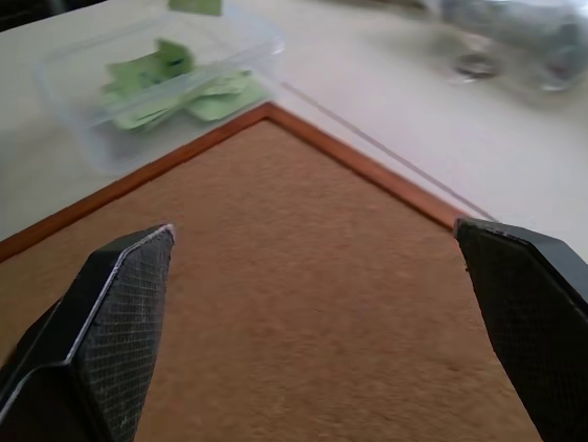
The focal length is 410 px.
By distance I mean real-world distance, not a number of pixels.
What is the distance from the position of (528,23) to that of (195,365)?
39.6cm

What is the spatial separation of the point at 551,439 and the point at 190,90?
0.377m

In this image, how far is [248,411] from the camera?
196mm

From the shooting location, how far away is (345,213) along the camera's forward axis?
0.928ft

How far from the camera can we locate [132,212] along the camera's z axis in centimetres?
29.8

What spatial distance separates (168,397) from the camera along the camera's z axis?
0.663ft

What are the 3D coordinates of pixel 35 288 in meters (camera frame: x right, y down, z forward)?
(-0.162, 0.042, 0.252)

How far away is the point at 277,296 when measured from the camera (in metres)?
0.240

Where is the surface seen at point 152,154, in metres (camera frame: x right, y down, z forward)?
(-0.118, -0.055, 0.337)

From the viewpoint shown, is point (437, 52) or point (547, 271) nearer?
point (547, 271)

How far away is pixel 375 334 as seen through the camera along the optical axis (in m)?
0.220

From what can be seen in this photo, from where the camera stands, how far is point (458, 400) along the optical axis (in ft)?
0.637

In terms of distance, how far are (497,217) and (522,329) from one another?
0.222 meters

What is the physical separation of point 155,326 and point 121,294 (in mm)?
18

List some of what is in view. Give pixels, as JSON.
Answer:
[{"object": "clear box", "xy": [170, 78]}]

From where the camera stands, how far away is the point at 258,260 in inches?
10.22

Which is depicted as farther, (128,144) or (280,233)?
(128,144)
